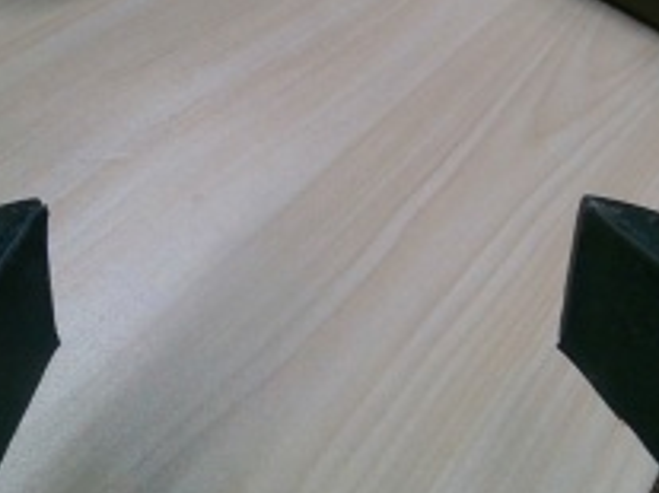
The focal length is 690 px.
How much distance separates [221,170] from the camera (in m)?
0.180

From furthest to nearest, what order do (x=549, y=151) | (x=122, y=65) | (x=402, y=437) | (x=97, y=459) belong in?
(x=549, y=151), (x=122, y=65), (x=402, y=437), (x=97, y=459)

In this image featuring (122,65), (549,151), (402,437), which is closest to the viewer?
(402,437)

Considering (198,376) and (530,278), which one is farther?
(530,278)

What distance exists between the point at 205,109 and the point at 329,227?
48mm

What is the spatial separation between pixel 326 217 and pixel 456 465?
67 millimetres

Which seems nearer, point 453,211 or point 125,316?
point 125,316

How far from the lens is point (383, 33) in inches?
8.78

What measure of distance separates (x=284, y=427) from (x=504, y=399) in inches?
2.18

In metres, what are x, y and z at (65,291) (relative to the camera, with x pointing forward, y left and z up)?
(0.152, 0.060, -0.010)

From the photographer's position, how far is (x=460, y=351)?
0.177 m

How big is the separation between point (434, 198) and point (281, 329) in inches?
2.41

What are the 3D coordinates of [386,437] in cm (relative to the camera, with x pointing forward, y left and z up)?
(16.1, -1.2, -4.3)

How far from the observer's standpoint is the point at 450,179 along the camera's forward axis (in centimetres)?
20.2

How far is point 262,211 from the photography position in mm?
178

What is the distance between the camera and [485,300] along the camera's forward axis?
0.612ft

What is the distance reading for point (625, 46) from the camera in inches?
10.11

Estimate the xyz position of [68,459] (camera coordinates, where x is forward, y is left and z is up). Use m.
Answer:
(0.137, 0.053, -0.043)

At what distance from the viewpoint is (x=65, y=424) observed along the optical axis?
140mm

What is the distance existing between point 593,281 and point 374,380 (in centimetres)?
7.9

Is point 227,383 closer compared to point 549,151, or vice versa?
point 227,383

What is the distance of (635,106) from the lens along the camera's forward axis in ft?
0.792

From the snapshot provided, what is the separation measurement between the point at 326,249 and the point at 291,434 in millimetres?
48
